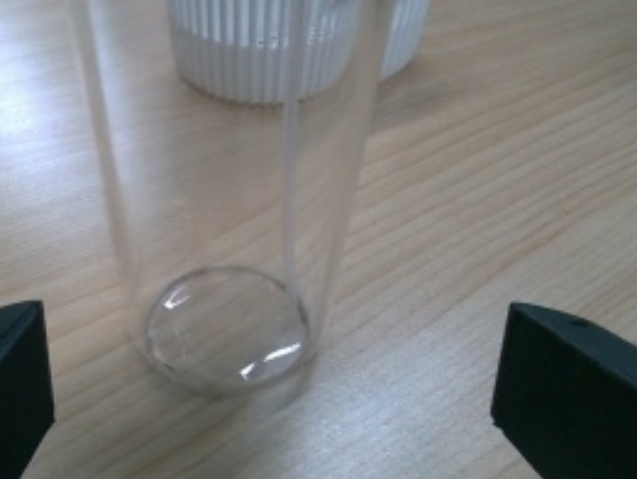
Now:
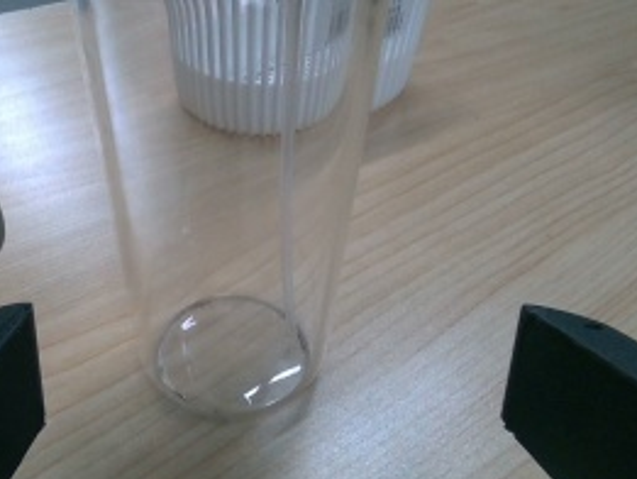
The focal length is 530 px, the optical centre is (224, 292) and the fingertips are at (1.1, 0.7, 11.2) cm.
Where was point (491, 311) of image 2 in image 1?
[504, 286]
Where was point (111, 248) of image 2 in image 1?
[100, 215]
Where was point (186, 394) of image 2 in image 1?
[178, 367]
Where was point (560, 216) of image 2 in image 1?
[575, 190]
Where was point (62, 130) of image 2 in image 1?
[52, 96]
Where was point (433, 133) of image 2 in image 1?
[441, 105]
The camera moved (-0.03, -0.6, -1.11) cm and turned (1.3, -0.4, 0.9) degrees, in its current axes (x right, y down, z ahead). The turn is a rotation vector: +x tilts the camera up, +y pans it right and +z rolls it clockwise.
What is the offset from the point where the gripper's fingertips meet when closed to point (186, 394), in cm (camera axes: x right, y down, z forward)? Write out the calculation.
Match in image 1: (178, 367)
Lens distortion: small
With the camera's turn undone = (178, 367) rotated by (-1.3, 0.4, -0.9) degrees = (183, 380)
Parallax in y = 380 - 394 = -14 px
Pixels from centre = 380 - 292 = 88 px
Depth = (focal length · move down - pixels from centre · move ahead) / parallax = (530 · (-0.6) - 88 · (-1.11)) / (-14) = (-318 - (-97.68)) / (-14) = -220.32 / (-14) = 15.7 cm
Right of the camera = (x - centre x) · depth / focal length = (186 - 224) · 15.7 / 530 = -1.1 cm
Down from the camera = (y - centre y) · depth / focal length = (394 - 292) · 15.7 / 530 = 3.0 cm
Offset = (right, down, depth) - fingertips = (-1.1, 3.0, 15.7) - (1.1, 0.7, 11.2) = (-2.2, 2.3, 4.5) cm
If I closed now, would that point be between the fingertips? no
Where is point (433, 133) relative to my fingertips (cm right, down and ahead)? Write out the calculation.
Match in image 1: (441, 105)
Lens distortion: small
With the camera's turn undone = (441, 105) rotated by (-1.3, 0.4, -0.9) degrees = (441, 115)
Parallax in y = 115 - 133 = -18 px
Pixels from centre = 115 - 292 = -177 px
Depth = (focal length · move down - pixels from centre · move ahead) / parallax = (530 · (-0.6) - (-177) · (-1.11)) / (-18) = (-318 - 196.47) / (-18) = -514.47 / (-18) = 28.6 cm
Right of the camera = (x - centre x) · depth / focal length = (433 - 224) · 28.6 / 530 = 11.3 cm
Down from the camera = (y - centre y) · depth / focal length = (133 - 292) · 28.6 / 530 = -8.6 cm
Offset = (right, down, depth) - fingertips = (11.3, -8.6, 28.6) - (1.1, 0.7, 11.2) = (10.2, -9.3, 17.4) cm
If I closed now, would that point be between the fingertips? no
